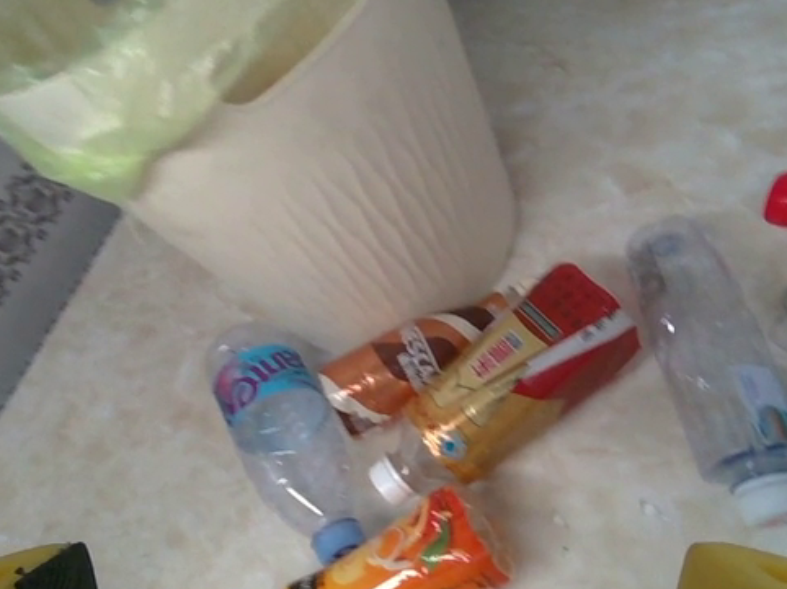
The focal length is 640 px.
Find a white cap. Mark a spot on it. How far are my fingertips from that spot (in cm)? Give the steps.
Where the fingertips would meet: at (386, 575), depth ~ 9.3 cm
White cap: at (776, 498), depth ~ 30.2 cm
Forward = object depth - fingertip depth = 30.2 - 9.3 = 20.9 cm
Right of the fingertips ~ 18.6 cm
Down from the fingertips ~ 4.3 cm
Straight-line distance = sqrt(forward**2 + right**2 + down**2) = sqrt(20.9**2 + 18.6**2 + 4.3**2) = 28.3 cm
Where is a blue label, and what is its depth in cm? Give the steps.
Pixel: (263, 371)
Edge pixels: (214, 395), (303, 364)
Size in pixels = sqrt((303 - 214)**2 + (395 - 364)**2) = 94 px
Actual size ~ 6.8 cm
Distance = focal length * actual size / size in pixels = 640 * 6.8 / 94 = 46.3 cm
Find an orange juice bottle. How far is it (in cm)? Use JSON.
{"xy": [438, 558], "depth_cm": 34.0}
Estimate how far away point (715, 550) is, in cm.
8.5
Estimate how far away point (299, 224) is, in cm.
35.8
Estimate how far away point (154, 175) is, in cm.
31.4
